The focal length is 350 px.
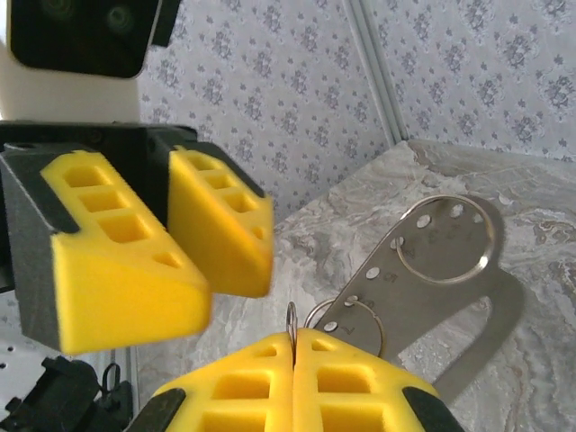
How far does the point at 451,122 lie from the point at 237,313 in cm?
56.5

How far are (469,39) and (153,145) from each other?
0.629m

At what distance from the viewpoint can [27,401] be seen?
362 mm

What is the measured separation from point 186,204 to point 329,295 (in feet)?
1.367

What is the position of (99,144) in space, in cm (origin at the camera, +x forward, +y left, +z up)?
(13.0, 7.1, 2.7)

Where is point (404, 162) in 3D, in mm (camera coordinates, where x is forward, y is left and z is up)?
(741, -243, 114)

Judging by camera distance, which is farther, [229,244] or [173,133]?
[173,133]

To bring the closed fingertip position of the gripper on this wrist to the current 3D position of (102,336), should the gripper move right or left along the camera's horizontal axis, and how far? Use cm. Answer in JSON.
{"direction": "left", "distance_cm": 4.7}

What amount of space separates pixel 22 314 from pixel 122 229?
0.044m

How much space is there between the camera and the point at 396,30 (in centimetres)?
70.6

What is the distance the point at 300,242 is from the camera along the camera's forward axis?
2.180ft

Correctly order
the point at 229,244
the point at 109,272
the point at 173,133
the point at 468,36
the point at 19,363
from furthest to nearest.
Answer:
1. the point at 468,36
2. the point at 19,363
3. the point at 173,133
4. the point at 229,244
5. the point at 109,272

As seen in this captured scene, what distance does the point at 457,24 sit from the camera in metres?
0.586

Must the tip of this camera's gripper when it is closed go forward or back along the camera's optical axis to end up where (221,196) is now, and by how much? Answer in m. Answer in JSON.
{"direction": "forward", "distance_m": 0.029}

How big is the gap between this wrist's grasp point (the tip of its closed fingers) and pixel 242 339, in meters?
0.454

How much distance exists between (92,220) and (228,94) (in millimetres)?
656

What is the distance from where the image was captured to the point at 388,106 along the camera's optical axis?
836mm

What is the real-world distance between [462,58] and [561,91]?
0.171 metres

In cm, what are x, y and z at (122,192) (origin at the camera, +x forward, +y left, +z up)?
(10.1, 4.8, 0.7)

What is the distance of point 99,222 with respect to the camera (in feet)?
0.290

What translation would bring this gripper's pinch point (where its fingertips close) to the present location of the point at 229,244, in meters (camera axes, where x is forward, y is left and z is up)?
(0.024, 0.021, 0.026)

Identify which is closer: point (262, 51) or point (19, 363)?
point (19, 363)

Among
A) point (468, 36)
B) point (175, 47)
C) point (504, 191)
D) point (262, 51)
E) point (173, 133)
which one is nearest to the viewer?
point (173, 133)

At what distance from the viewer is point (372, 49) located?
2.531 feet

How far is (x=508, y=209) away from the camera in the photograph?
1.638 feet

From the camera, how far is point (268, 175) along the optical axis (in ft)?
2.555

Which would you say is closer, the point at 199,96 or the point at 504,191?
the point at 504,191
